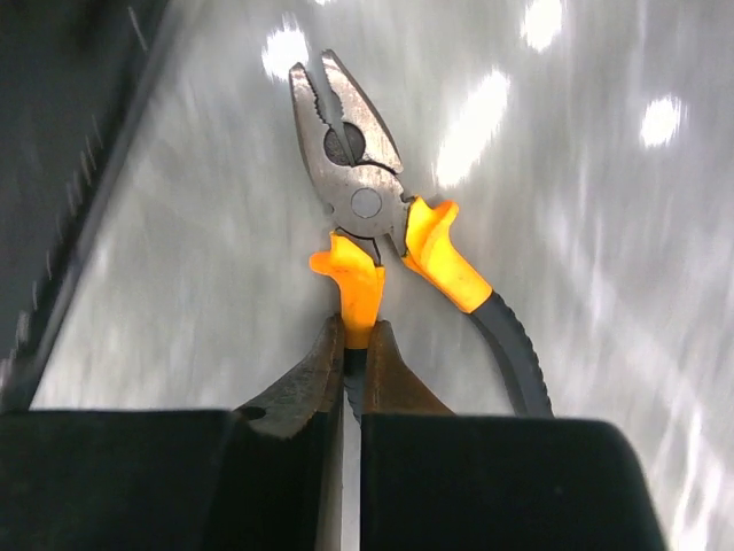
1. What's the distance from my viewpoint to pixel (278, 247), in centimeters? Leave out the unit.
14.4
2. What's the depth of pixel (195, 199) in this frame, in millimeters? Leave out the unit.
139
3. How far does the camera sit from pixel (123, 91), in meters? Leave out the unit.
0.127
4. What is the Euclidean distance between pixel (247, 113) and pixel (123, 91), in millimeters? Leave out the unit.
35
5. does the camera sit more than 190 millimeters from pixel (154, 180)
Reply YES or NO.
NO
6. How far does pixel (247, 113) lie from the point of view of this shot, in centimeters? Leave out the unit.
13.2
